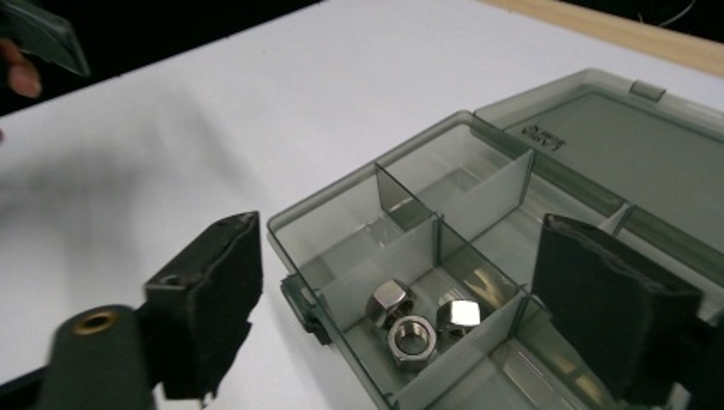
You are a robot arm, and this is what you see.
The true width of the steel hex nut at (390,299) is 0.9 inches.
